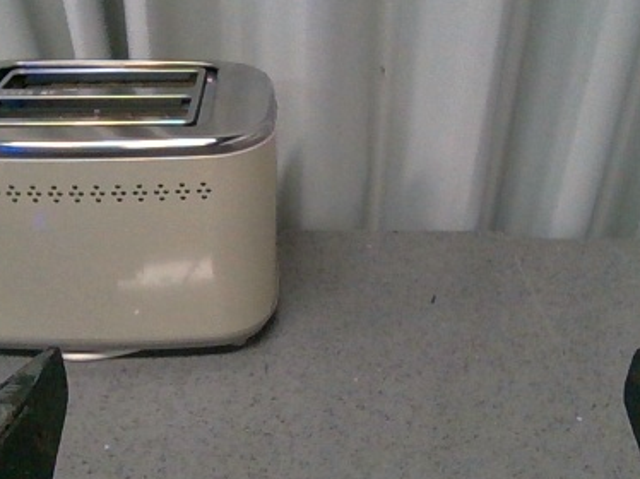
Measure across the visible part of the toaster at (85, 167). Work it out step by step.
Actual span ~ 22.4 cm
Edges: (85, 62), (85, 356)
Apparent span = 356 - 62 = 294 px
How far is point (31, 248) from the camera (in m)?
0.452
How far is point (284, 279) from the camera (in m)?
0.599
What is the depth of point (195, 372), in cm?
49.9
